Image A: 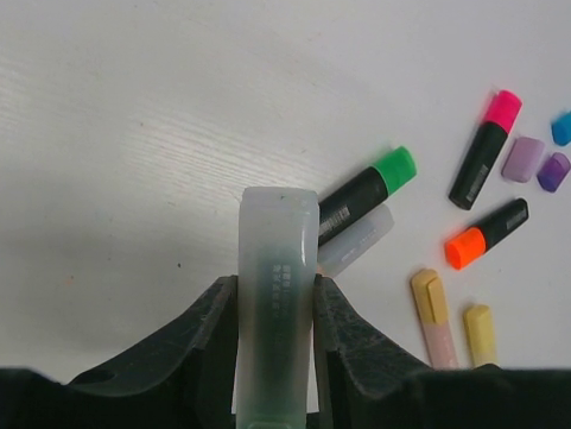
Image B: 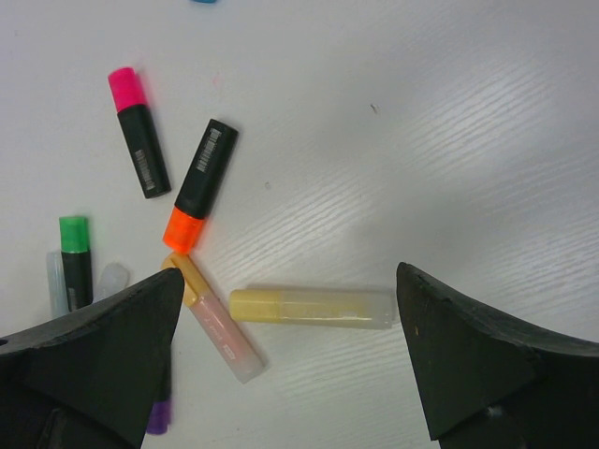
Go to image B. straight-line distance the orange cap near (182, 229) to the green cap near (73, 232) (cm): 13
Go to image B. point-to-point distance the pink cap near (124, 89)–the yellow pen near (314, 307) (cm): 23
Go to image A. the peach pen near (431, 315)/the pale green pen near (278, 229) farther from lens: peach pen
